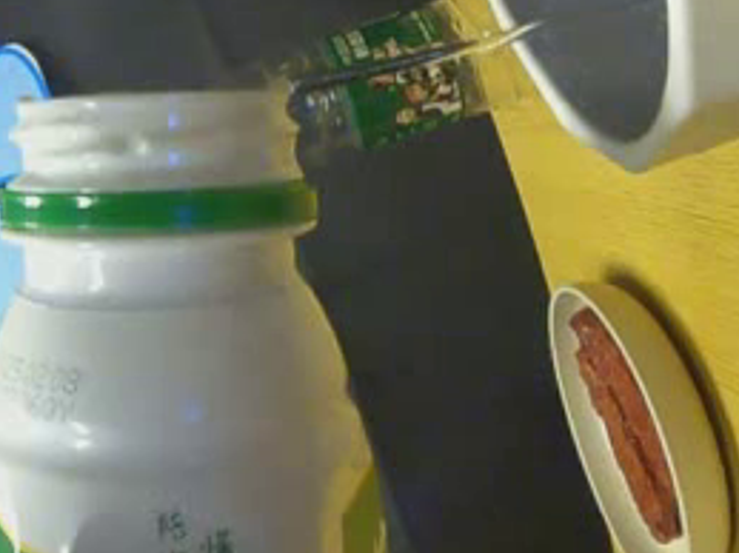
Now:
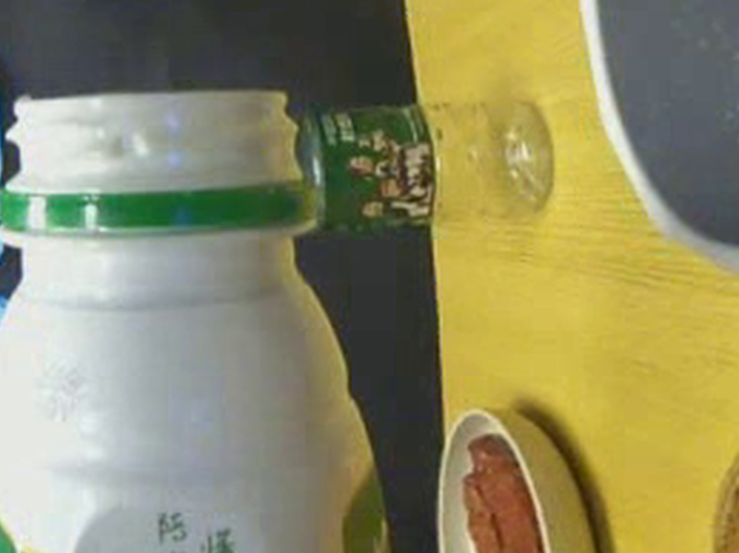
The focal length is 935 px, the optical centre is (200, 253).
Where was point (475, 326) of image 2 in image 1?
[552, 198]
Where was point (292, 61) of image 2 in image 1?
out of view
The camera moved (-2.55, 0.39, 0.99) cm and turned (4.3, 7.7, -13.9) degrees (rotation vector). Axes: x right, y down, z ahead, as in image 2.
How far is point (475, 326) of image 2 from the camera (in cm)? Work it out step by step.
In image 1: (552, 198)
Lens distortion: too large to triangulate
Depth by eye ≈ 49.5 cm
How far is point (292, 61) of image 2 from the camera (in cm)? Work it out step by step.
In image 1: out of view, so can't triangulate
Depth by eye ≈ 76.2 cm
